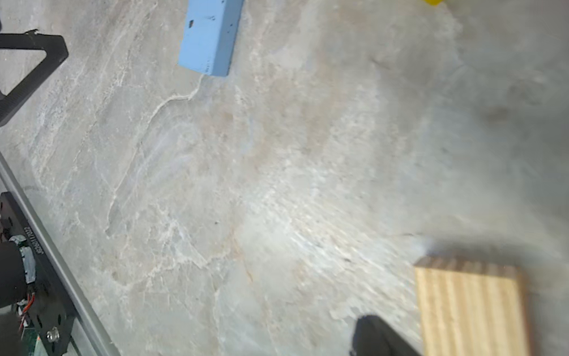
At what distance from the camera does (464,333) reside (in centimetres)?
15.5

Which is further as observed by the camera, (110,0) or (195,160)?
(110,0)

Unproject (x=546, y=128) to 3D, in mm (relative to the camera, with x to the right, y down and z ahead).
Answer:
(82, -17, 147)

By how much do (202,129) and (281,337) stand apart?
114 millimetres

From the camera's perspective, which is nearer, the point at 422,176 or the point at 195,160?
the point at 422,176

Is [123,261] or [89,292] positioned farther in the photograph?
[89,292]

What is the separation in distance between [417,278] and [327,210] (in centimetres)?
4.6

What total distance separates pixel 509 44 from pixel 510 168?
0.130 feet

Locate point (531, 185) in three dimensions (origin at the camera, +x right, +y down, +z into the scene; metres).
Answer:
(0.079, 0.000, 0.152)

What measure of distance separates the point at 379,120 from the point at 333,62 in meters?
0.032

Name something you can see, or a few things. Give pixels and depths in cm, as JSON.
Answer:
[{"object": "plain wood block", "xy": [478, 339], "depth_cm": 15.3}]

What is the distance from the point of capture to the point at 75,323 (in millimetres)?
337

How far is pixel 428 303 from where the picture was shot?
16.0 centimetres

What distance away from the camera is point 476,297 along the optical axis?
0.151 meters

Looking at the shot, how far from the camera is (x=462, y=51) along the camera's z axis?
0.154m

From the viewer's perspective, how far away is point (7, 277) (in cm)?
35.1

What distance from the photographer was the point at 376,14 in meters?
0.167

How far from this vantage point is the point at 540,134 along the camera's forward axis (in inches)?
5.82
